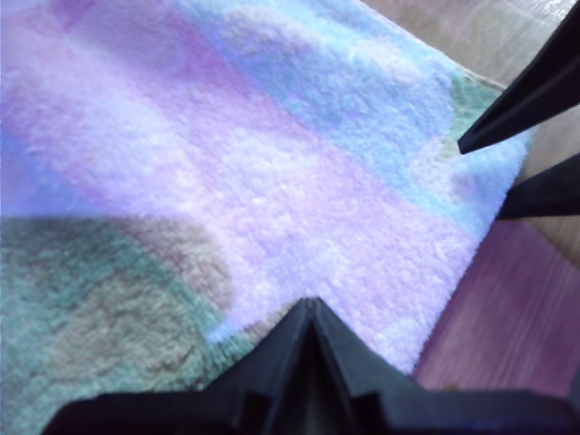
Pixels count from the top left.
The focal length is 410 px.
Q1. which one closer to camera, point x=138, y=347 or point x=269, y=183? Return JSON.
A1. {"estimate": "point x=138, y=347"}

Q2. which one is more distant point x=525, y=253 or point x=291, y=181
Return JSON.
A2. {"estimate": "point x=525, y=253"}

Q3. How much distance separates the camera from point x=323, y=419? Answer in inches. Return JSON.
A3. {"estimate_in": 4.2}

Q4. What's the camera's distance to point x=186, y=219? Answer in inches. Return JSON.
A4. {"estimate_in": 5.0}

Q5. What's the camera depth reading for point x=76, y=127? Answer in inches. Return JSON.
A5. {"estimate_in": 4.9}

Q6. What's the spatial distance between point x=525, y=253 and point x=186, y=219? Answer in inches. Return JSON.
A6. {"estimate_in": 5.6}

